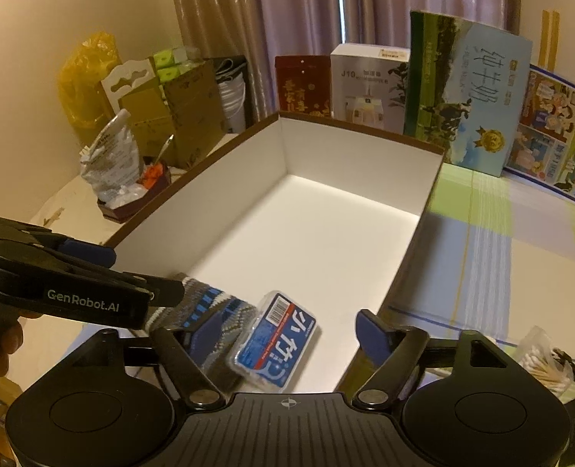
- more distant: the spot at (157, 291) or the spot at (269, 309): spot at (269, 309)
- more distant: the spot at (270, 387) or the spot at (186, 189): spot at (186, 189)
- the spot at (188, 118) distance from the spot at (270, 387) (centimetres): 110.5
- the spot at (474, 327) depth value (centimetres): 25.6
